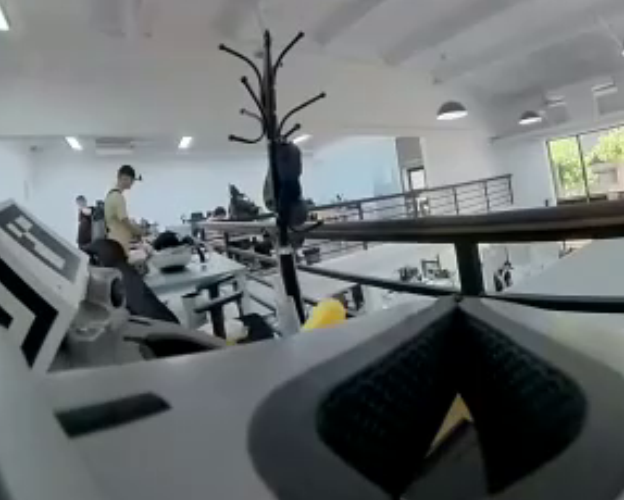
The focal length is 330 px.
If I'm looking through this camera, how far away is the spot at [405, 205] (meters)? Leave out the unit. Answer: 6.20
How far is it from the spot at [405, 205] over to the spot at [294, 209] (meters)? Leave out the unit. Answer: 5.35
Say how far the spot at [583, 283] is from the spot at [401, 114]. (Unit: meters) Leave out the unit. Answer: 4.95
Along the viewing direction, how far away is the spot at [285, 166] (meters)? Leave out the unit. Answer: 1.18
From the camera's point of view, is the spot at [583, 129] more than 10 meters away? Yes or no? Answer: no
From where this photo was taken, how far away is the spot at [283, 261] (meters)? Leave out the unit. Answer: 1.26
